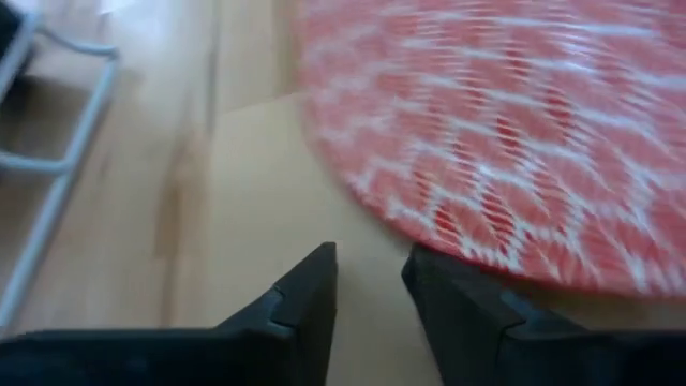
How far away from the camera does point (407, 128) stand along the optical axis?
118 mm

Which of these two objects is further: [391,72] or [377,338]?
[391,72]

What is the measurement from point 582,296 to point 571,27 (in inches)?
3.29

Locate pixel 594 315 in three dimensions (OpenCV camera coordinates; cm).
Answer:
(6.3, 3.0, 8.7)

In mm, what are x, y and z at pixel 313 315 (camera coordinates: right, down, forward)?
(-6, 23, 66)

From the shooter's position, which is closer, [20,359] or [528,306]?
[20,359]

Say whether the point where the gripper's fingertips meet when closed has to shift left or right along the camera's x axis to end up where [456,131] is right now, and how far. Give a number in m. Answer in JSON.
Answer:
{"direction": "right", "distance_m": 0.025}

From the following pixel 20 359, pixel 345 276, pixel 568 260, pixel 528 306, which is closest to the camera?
pixel 20 359

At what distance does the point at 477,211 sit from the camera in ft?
0.326

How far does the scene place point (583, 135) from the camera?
98 millimetres

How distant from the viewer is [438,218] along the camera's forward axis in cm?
10.2

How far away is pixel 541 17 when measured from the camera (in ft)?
0.374

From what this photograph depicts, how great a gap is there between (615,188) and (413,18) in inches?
3.54

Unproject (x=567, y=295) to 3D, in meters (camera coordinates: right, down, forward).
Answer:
(0.058, 0.026, 0.090)

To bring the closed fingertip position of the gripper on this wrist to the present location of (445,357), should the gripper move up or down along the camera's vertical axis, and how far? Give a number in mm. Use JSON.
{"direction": "down", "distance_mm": 20}

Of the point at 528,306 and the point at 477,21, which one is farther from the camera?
the point at 477,21

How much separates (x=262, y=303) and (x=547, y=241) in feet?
0.243

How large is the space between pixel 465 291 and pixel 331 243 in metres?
0.046

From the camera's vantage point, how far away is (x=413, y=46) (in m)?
0.130

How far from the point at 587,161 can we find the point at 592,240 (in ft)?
0.075

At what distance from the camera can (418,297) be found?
0.331ft

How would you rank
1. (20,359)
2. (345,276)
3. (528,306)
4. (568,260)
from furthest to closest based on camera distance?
(345,276) → (568,260) → (528,306) → (20,359)

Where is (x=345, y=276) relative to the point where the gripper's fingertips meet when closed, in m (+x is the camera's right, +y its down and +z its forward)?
(-0.010, 0.006, 0.002)

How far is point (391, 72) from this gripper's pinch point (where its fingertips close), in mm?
69

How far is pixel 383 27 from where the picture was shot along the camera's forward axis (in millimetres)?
138

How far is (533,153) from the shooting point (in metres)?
0.102
